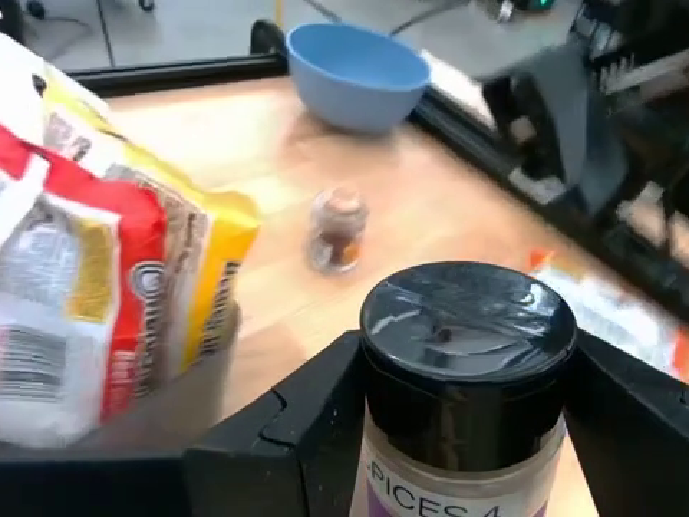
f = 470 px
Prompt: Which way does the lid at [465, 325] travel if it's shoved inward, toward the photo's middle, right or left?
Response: left

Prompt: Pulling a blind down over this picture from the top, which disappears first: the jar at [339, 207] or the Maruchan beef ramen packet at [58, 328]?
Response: the jar

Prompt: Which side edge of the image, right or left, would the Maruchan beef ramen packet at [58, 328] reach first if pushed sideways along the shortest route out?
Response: left

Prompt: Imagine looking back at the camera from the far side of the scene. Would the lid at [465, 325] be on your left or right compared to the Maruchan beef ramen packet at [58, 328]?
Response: left

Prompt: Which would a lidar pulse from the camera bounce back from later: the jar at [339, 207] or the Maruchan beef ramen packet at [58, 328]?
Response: the jar

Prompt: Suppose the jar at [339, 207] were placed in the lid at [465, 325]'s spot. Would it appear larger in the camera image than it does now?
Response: yes

